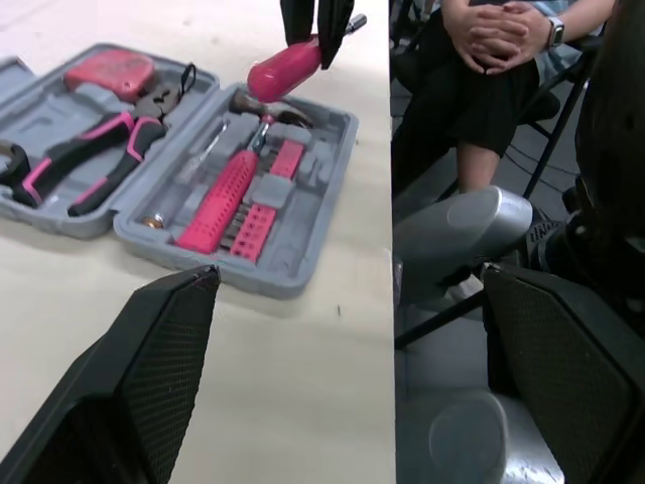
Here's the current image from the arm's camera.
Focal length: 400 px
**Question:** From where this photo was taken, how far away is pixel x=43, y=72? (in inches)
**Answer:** 14.3 inches

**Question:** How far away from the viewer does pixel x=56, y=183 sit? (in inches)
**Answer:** 9.8 inches

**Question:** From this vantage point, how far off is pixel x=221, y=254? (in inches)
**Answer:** 8.9 inches

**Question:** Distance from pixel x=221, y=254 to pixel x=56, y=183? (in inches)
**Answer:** 4.8 inches

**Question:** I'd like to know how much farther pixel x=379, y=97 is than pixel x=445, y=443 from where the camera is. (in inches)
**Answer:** 5.7 inches

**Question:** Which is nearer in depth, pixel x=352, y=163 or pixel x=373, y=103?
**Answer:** pixel x=352, y=163

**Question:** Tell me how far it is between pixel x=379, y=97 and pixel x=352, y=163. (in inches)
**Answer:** 5.1 inches

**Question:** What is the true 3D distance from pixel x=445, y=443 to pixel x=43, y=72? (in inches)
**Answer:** 18.4 inches

